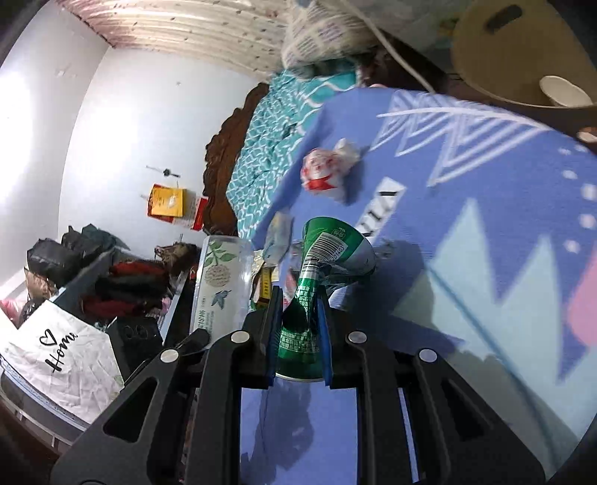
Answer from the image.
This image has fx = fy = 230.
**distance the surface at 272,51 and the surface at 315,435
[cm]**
220cm

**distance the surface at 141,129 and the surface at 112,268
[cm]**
156cm

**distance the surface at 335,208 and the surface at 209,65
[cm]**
270cm

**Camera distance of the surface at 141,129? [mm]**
1934mm

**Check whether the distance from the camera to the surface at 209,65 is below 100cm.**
no

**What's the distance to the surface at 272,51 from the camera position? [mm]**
1447mm

